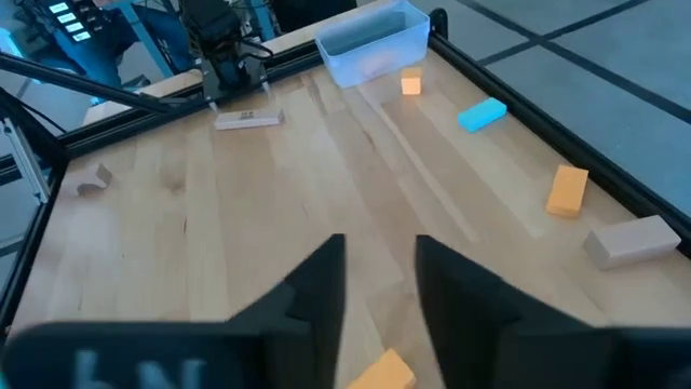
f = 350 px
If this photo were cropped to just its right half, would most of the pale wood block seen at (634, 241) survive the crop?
Yes
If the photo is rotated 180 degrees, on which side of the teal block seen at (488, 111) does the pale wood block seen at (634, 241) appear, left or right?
Left
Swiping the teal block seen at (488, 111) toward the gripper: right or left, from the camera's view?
Left
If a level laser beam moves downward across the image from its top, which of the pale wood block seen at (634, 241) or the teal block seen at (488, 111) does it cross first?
The teal block
